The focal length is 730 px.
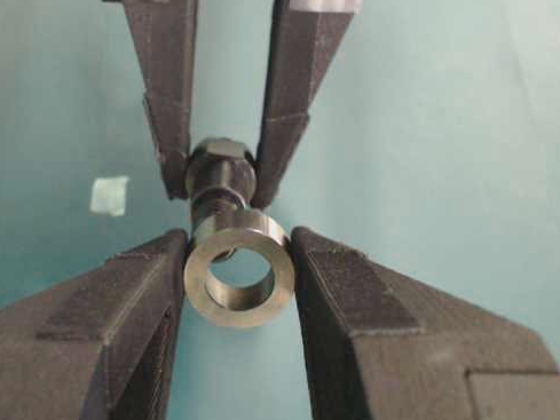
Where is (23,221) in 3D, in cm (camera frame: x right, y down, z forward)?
(-8.6, 0.4, 24.2)

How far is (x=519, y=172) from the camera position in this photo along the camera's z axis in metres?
0.307

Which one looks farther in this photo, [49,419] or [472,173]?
[472,173]

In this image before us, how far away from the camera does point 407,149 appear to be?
29.7cm

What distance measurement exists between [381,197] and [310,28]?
0.168 meters

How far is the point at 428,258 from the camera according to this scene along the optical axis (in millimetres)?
274

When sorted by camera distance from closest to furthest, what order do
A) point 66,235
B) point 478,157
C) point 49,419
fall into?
1. point 49,419
2. point 66,235
3. point 478,157

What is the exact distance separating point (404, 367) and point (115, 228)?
186 mm

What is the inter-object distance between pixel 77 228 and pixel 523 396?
197 mm

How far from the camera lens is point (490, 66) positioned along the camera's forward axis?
13.23 inches

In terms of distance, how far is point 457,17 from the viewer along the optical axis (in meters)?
0.349

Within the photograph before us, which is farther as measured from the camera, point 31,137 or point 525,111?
point 525,111

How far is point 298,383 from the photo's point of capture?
0.239 meters

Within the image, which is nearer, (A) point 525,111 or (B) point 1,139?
(B) point 1,139

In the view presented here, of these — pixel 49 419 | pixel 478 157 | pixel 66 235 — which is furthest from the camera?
pixel 478 157

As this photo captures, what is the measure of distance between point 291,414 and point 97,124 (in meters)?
0.125

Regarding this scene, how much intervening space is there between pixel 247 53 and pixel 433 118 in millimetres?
83

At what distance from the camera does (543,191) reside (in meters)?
0.305

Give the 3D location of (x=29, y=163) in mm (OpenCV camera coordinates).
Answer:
(-88, -16, 253)

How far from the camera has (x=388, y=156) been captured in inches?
11.54

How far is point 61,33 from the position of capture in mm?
283

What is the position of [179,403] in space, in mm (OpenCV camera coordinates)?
(-31, 60, 226)
